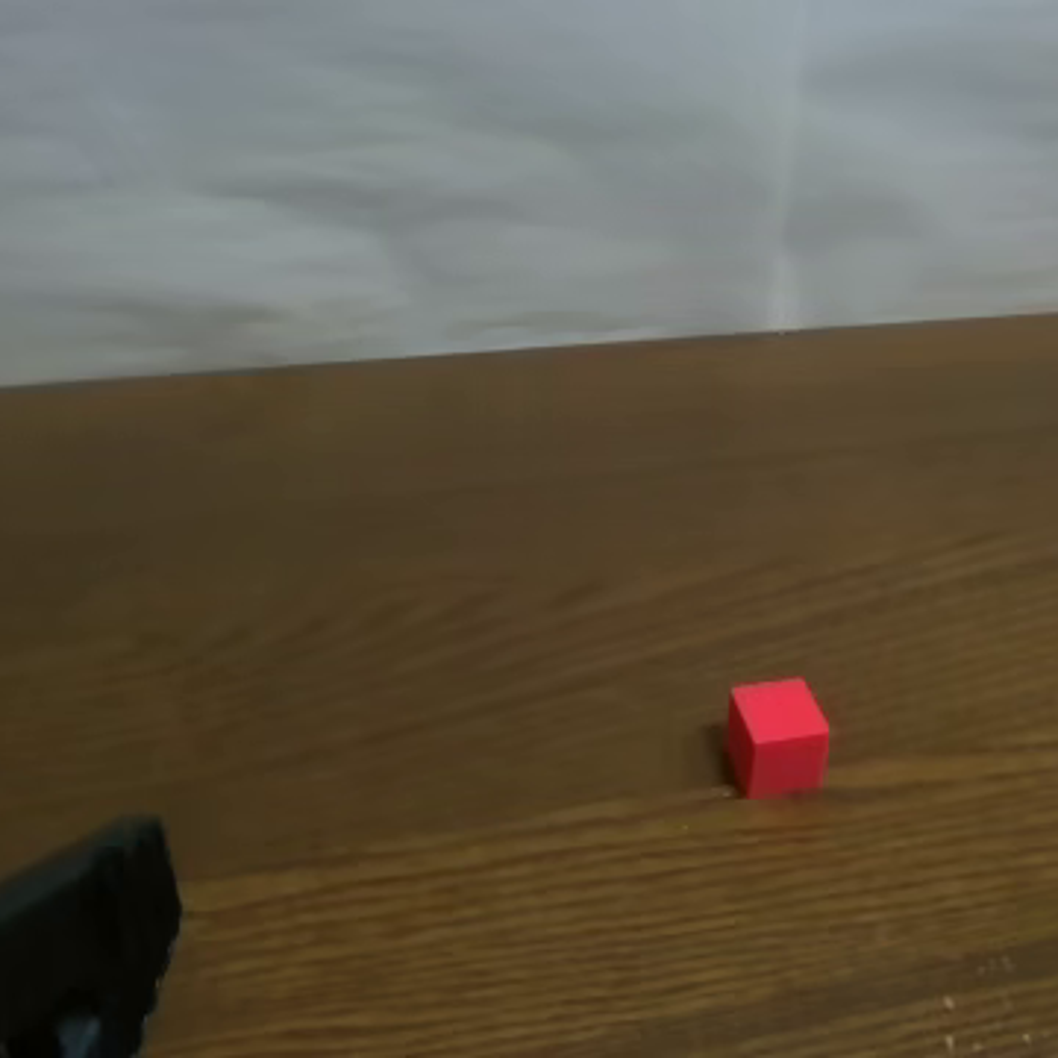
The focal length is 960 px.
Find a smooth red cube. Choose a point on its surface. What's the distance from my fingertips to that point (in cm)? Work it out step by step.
Where the fingertips would meet: pixel (622, 884), depth ≈ 9.6 cm
Smooth red cube: pixel (774, 730), depth ≈ 30.3 cm
Forward = object depth − fingertip depth = 30.3 − 9.6 = 20.7 cm
Right of the fingertips ≈ 4.9 cm
Down from the fingertips ≈ 2.7 cm
Total distance = √(forward² + right² + down²) = √(20.7² + 4.9² + 2.7²) = 21.4 cm
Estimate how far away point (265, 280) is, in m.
0.563
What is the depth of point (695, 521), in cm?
45.1
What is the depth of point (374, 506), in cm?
45.9
